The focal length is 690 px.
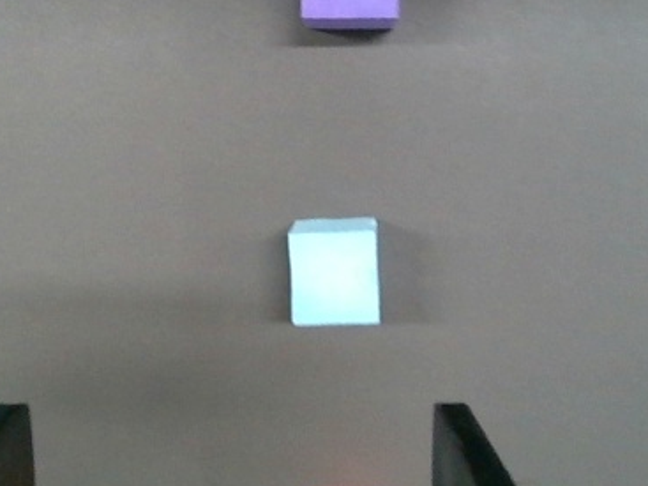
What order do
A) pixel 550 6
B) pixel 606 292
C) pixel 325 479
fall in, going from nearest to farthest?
1. pixel 550 6
2. pixel 606 292
3. pixel 325 479

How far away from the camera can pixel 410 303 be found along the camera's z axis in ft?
1.689

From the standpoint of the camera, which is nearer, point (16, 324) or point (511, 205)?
point (511, 205)

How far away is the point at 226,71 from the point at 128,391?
0.263m

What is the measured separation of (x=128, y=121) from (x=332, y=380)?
25.0 centimetres

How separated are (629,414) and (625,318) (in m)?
0.071

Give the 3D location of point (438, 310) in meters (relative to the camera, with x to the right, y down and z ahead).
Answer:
(0.083, 0.048, 0.515)

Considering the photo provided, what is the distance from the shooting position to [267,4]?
47.9 centimetres

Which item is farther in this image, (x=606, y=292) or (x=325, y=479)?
(x=325, y=479)

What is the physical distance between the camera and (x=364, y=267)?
17.25 inches

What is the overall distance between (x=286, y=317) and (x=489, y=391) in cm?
15.9

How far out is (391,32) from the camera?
479mm

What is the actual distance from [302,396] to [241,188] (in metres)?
0.166

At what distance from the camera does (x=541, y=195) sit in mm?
495

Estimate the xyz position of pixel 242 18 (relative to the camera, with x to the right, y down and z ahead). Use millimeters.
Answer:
(-59, -163, 481)

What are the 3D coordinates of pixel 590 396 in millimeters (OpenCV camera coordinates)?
(191, 110, 521)

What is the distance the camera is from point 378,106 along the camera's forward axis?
0.489 m

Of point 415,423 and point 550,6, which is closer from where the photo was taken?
point 550,6

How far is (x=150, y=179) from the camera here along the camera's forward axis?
50.8cm

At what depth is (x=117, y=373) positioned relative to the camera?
1.768ft

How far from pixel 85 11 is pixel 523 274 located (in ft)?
1.231

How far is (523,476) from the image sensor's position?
535mm

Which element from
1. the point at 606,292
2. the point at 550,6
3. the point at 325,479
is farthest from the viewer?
the point at 325,479
